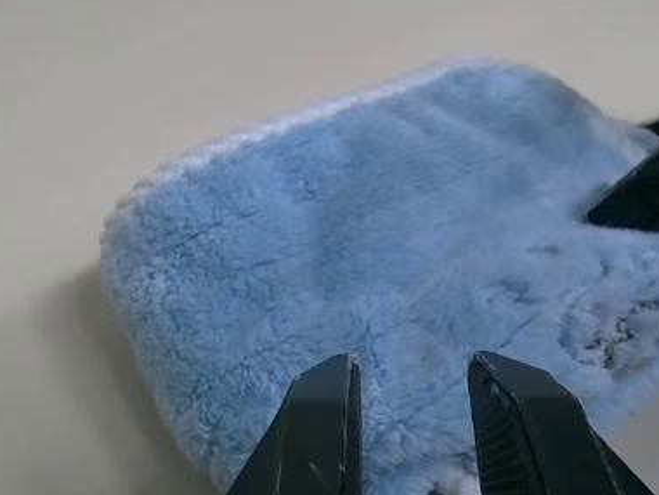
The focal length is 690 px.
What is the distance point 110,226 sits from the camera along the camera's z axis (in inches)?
6.63

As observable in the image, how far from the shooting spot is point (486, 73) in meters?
0.209

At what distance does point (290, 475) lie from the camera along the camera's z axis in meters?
0.067

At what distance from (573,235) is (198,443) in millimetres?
99

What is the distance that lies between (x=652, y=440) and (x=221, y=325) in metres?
0.104

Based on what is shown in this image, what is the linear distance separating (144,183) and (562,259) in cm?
10.0

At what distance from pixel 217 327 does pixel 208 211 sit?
3.0cm

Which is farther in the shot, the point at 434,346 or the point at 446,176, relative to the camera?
the point at 446,176

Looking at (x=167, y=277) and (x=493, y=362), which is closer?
(x=493, y=362)

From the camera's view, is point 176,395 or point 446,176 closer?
point 176,395

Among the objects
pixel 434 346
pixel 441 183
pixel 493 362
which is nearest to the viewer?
pixel 493 362

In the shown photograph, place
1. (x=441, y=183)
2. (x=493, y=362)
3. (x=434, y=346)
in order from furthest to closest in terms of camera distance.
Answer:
(x=441, y=183)
(x=434, y=346)
(x=493, y=362)

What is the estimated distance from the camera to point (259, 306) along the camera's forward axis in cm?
15.3

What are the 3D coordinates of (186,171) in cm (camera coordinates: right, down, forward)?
(-3.4, -1.8, 16.7)

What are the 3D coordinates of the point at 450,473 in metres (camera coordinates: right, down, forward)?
(0.022, 0.040, 0.119)

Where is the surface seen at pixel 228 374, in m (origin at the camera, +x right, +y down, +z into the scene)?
(-0.021, 0.026, 0.140)

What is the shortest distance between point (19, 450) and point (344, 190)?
10.0 centimetres

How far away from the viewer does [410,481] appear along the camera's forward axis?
11.8 centimetres

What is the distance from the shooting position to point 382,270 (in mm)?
163

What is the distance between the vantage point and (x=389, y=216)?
176mm

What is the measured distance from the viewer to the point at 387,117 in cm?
19.7

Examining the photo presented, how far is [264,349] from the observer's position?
143 mm

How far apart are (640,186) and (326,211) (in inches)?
3.07
